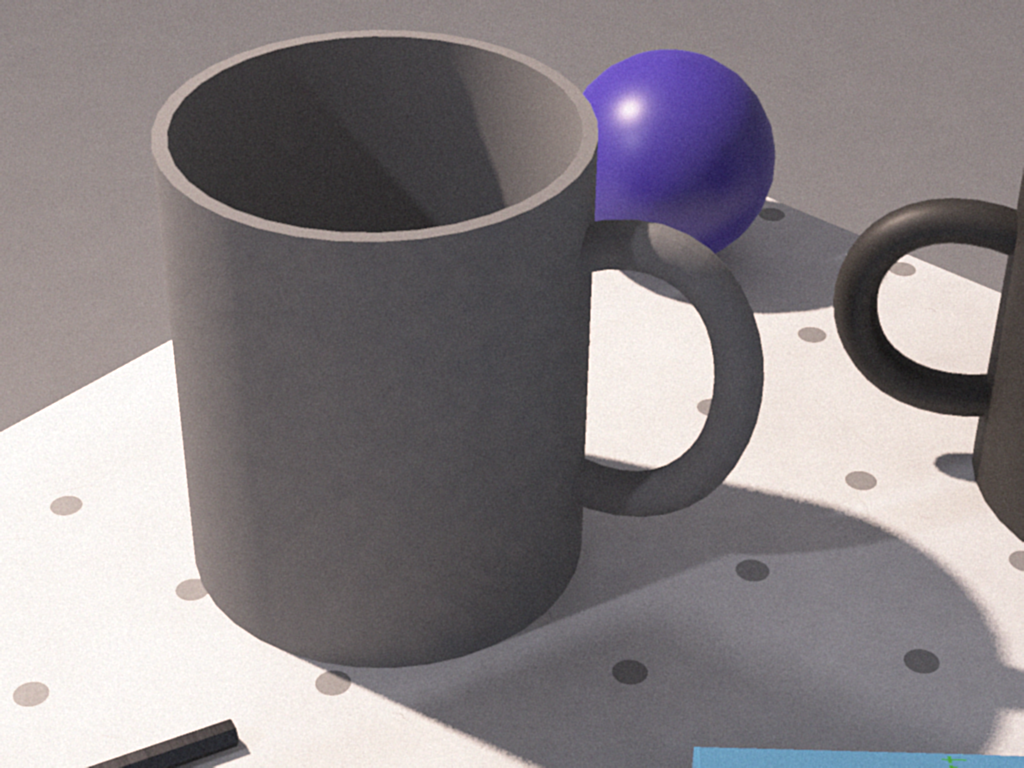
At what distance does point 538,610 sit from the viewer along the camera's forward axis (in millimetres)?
423

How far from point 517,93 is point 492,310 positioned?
0.218 ft

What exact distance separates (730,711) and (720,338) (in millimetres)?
76

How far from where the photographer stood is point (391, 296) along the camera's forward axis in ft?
1.179

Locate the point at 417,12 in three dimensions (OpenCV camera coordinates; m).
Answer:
(-0.134, -0.528, 2.840)

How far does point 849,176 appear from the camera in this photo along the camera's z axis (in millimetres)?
2466

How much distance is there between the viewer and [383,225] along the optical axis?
17.59 inches

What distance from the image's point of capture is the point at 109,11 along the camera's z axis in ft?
9.289

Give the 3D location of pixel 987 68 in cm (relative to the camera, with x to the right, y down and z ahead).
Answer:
(64.5, -42.8, 271.5)

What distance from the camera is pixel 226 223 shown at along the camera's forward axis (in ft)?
1.179

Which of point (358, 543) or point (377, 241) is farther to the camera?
point (358, 543)

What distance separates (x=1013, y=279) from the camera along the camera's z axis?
432mm

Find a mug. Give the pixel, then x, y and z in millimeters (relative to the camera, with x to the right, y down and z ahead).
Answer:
[406,352], at (-19, -6, 367)

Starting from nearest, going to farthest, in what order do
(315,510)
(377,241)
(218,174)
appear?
(377,241), (315,510), (218,174)

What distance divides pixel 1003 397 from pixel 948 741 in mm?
85

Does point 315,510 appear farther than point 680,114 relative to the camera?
No

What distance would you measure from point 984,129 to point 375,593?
2.292m

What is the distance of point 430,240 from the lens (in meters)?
0.354
